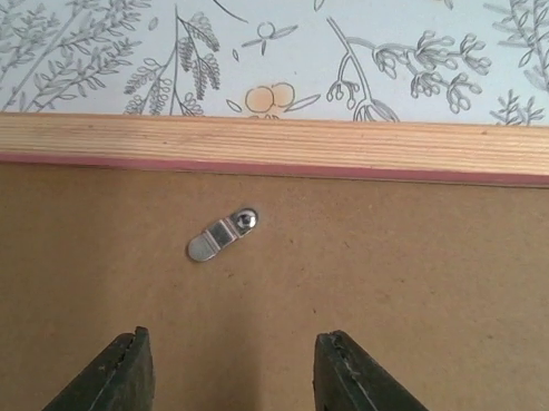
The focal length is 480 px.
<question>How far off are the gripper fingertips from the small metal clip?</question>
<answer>6 cm</answer>
